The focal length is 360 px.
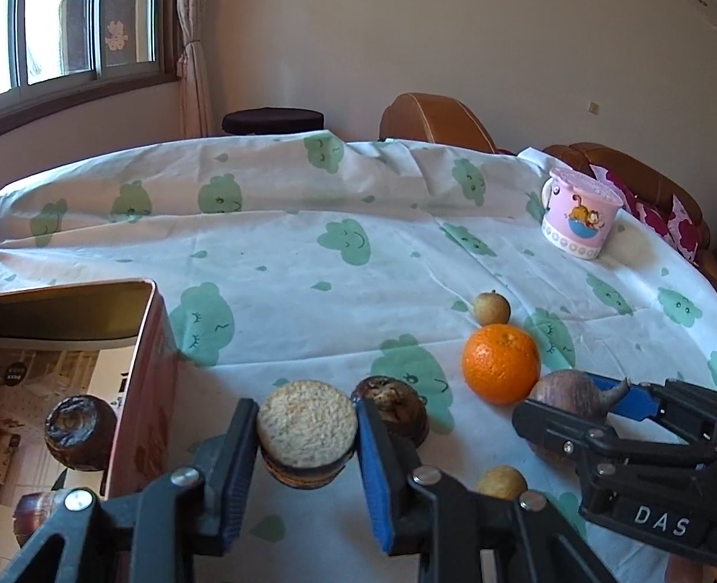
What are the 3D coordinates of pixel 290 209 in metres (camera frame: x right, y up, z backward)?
(-0.065, 0.081, -0.338)

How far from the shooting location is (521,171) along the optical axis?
45.0cm

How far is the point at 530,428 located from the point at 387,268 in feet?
0.561

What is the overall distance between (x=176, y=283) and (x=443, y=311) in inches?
7.43

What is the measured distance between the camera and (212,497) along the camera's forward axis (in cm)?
6.6

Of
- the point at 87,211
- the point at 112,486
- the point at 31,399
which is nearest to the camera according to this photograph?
the point at 112,486

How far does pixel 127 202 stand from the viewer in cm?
29.1

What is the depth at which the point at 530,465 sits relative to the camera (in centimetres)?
15.3

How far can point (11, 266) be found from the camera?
21.5cm

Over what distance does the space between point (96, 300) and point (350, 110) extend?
7.962 ft

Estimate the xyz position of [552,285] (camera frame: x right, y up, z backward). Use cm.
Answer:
(18.5, 0.9, -30.3)

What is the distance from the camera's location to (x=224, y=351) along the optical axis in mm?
187

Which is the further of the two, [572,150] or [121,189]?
[572,150]

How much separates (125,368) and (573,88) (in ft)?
9.895

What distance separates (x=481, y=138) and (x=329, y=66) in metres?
1.391

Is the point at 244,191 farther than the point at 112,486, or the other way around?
the point at 244,191

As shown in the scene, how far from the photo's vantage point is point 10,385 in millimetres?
129

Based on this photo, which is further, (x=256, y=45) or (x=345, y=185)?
(x=256, y=45)

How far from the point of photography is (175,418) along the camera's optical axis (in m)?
0.147

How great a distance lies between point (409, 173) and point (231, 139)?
200 mm

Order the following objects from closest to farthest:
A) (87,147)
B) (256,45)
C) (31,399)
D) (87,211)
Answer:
1. (31,399)
2. (87,211)
3. (87,147)
4. (256,45)

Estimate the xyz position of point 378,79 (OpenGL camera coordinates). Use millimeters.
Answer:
(180, 1425, -2111)

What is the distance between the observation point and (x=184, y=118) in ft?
6.147
